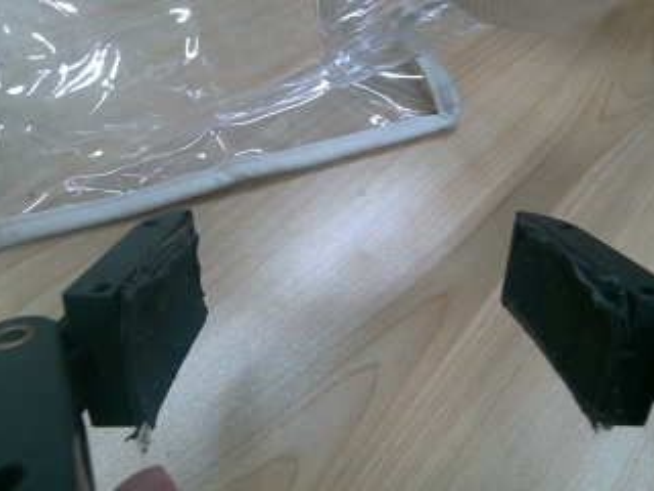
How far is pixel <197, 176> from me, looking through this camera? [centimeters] Approximately 18 centimeters.
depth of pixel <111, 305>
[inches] 3 inches from the camera.
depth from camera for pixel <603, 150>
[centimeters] Maybe 21 centimeters.
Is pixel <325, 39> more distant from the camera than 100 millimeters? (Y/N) Y
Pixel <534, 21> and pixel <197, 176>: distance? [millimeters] Estimated: 127 millimeters.
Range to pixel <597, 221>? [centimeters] 19 centimeters from the camera.
